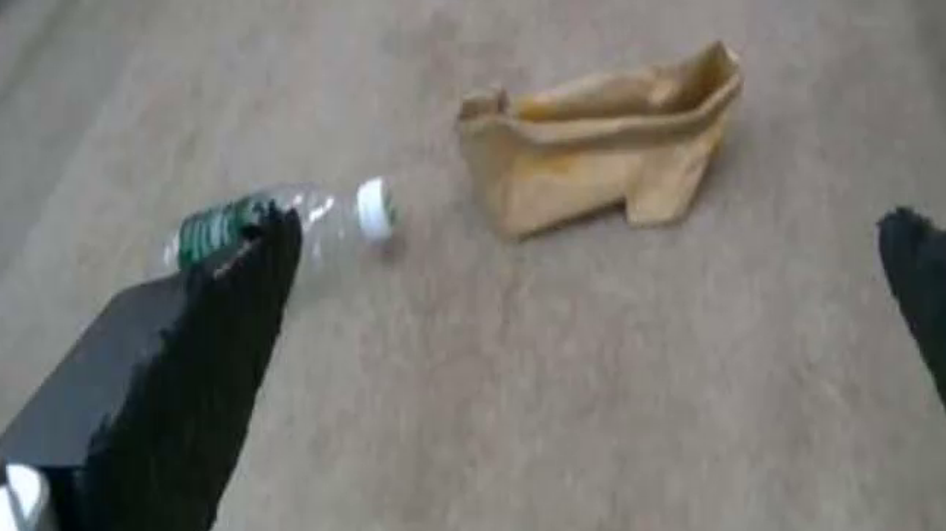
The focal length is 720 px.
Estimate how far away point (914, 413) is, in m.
0.361
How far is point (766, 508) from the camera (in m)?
0.357
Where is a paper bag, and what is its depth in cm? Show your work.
Pixel: (604, 141)
Edge pixels: (472, 181), (726, 124)
Apparent size = √((726 - 472)² + (181 - 124)²) = 260 px
Actual size ≈ 17.1 cm
Depth = focal length · actual size / apparent size = 720 · 17.1 / 260 = 47.4 cm
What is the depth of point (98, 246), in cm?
63.3
